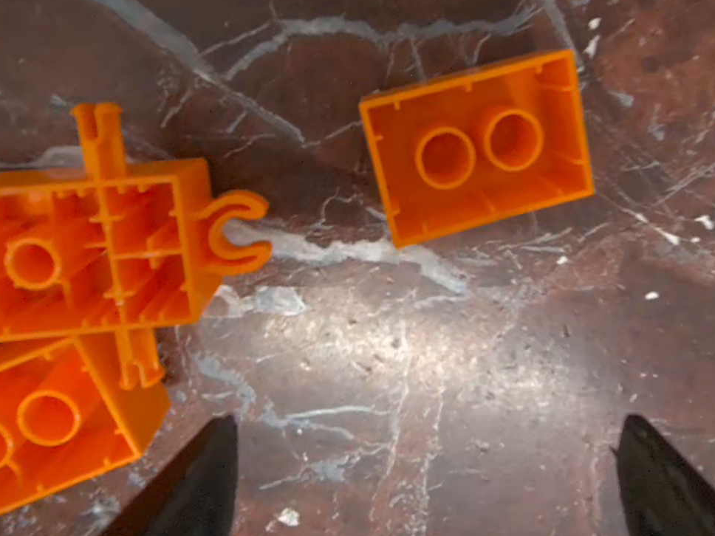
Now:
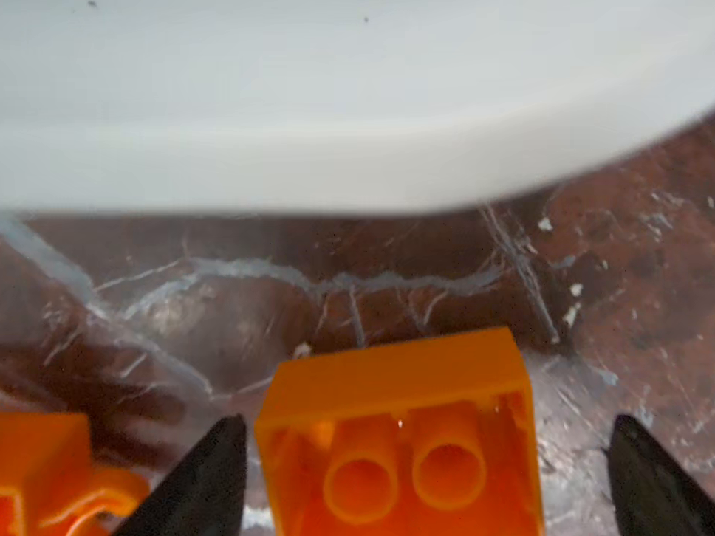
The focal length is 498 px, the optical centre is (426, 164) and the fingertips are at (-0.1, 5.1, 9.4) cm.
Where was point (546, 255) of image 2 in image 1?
out of view
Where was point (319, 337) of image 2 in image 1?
[388, 82]
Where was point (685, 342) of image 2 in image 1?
[685, 63]
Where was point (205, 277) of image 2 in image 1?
[291, 36]
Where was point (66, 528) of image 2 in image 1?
[209, 224]
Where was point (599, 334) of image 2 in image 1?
[615, 61]
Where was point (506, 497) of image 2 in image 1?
[560, 154]
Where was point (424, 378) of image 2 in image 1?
[485, 73]
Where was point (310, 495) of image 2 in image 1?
[407, 167]
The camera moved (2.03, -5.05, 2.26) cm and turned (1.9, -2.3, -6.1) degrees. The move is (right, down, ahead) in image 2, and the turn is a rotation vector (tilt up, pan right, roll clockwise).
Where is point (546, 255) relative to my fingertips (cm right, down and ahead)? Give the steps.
In image 1: out of view, so can't triangulate
Depth by eye ~ 10.6 cm
Right of the camera = (x - centre x) * depth / focal length = (546 - 426) * 10.6 / 498 = 2.6 cm
Down from the camera = (y - centre y) * depth / focal length = (255 - 164) * 10.6 / 498 = 1.9 cm
From the fingertips = (right, down, depth) - fingertips = (2.6, 1.9, 10.6) - (-0.1, 5.1, 9.4) = (2.7, -3.2, 1.2) cm
Between the fingers? no
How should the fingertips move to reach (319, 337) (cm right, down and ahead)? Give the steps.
In image 1: (388, 82)
Lens distortion: small
Corrected for the turn = (388, 82) rotated by (-1.9, 2.3, 6.1) degrees = (416, 97)
Disparity in y = 97 - 337 = -240 px
Pixels from centre = 97 - 164 = -67 px
Depth = (focal length * move down - pixels from centre * move ahead) / disparity = (498 * (-5.05) - (-67) * 2.26) / (-240) = (-2514.9 - (-151.42)) / (-240) = -2363.48 / (-240) = 9.8 cm
Right of the camera ~ -2.1 cm
Down from the camera ~ 3.2 cm
From the fingertips = (right, down, depth) - fingertips = (-2.1, 3.2, 9.8) - (-0.1, 5.1, 9.4) = (-2.0, -1.9, 0.4) cm
Between the fingers? maybe
